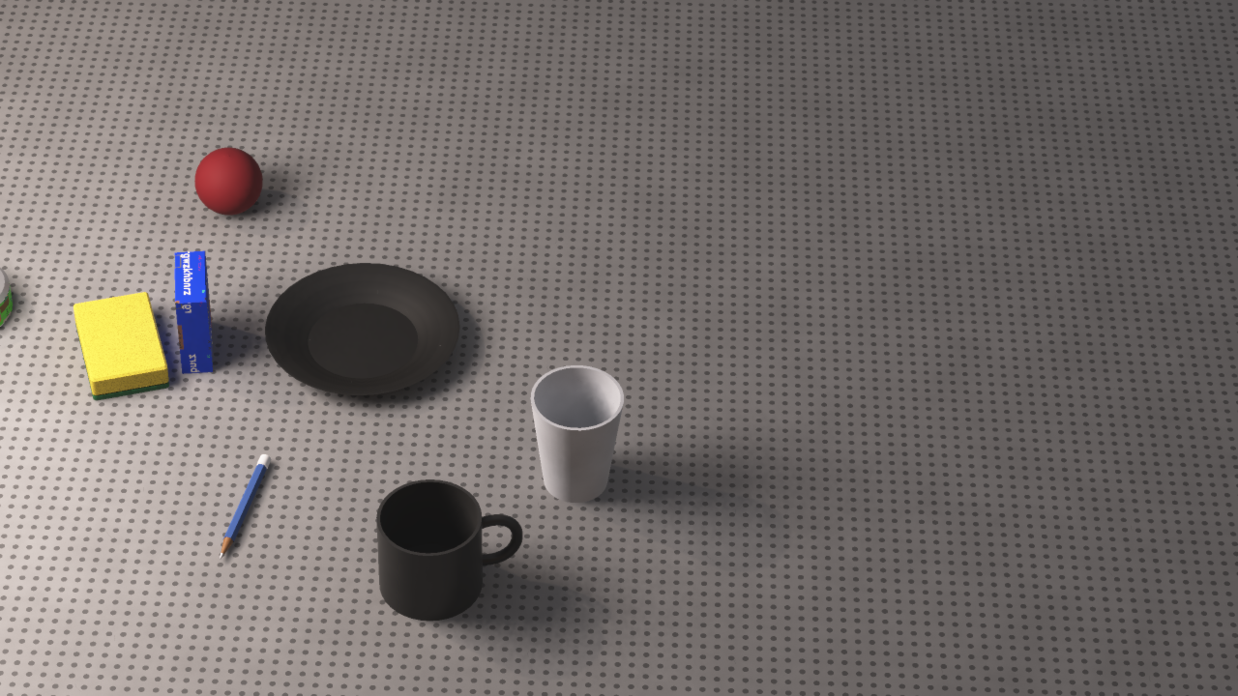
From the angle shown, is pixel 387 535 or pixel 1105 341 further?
pixel 1105 341

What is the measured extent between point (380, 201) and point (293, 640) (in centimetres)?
58.3

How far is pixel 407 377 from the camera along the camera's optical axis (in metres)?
2.916

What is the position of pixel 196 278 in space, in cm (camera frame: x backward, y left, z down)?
(-289.5, 39.1, -6.4)

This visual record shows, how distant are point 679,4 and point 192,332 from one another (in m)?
0.748

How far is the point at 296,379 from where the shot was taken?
290.2 cm

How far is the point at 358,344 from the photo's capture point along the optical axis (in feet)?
9.719

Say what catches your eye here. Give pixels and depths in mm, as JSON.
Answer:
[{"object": "mug", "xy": [435, 548], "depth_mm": 2774}, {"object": "box", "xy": [193, 312], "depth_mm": 2881}]

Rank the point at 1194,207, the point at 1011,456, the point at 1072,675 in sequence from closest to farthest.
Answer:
1. the point at 1072,675
2. the point at 1011,456
3. the point at 1194,207

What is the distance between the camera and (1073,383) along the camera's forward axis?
2.953 metres

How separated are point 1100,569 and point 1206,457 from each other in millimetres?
183

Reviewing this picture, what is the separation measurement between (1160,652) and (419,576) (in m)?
0.644

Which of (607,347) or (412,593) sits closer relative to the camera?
(412,593)

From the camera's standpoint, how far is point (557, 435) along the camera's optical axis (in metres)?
2.755

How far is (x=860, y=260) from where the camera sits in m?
3.073

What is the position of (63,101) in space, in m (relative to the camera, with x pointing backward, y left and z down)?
(-3.222, 0.572, -0.254)

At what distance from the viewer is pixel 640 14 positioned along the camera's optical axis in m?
3.354

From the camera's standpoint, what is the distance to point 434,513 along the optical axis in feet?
9.024
